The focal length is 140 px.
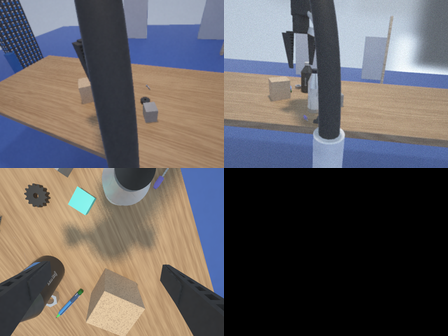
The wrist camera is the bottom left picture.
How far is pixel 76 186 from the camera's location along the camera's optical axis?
0.829 feet

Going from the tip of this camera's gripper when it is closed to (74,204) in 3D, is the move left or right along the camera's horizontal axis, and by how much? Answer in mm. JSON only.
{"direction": "left", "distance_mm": 58}

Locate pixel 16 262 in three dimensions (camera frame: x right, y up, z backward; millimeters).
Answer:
(-201, -22, -296)

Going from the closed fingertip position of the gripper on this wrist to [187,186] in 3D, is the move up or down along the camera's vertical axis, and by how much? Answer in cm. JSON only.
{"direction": "up", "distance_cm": 43.9}

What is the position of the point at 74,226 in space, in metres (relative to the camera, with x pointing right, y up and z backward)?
(-0.074, 0.050, -0.276)

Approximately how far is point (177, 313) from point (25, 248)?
1.253ft

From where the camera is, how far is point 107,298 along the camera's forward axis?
0.229 metres

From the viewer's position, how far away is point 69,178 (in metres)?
0.248

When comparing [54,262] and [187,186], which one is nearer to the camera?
[54,262]

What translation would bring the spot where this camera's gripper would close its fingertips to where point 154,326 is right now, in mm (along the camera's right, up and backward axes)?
(116, -174, -231)

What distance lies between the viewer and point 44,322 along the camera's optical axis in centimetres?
34.9

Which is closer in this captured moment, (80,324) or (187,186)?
(80,324)

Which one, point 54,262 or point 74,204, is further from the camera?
point 54,262

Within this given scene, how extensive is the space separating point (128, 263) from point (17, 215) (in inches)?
9.37

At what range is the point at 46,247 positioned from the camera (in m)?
0.288

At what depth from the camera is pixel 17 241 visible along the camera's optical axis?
28.2cm

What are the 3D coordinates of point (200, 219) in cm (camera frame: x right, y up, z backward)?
(61.3, 22.3, -97.8)

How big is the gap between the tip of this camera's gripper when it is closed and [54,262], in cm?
18.1

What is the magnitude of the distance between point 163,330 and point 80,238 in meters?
0.317

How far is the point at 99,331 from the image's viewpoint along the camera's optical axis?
14.29 inches

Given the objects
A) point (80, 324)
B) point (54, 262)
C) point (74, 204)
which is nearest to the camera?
point (74, 204)

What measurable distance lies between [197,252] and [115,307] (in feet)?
0.694

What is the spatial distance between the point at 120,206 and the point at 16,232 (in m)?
0.211

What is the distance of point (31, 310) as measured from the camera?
0.191 m

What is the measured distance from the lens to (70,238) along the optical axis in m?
0.283

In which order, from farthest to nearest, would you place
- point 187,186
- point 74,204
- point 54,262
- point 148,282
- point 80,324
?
point 187,186
point 80,324
point 148,282
point 54,262
point 74,204

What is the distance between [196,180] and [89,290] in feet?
3.247
